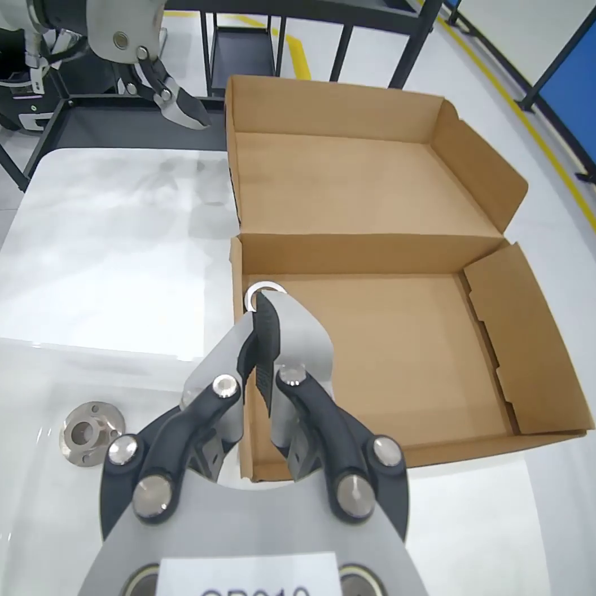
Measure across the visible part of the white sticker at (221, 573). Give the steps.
Real size ≈ 3.2 cm
Edges: (158, 573), (338, 573)
Size in the image = 338 - 158 = 180 px
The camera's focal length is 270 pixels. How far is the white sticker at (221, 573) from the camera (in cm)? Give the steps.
Depth = focal length * real size / size in the image = 270 * 3.2 / 180 = 4.8 cm
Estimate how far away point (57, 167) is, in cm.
37.6
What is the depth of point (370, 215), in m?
0.297
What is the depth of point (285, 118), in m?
0.370
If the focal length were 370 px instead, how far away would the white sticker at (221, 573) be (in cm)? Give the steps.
Depth = focal length * real size / size in the image = 370 * 3.2 / 180 = 6.6 cm
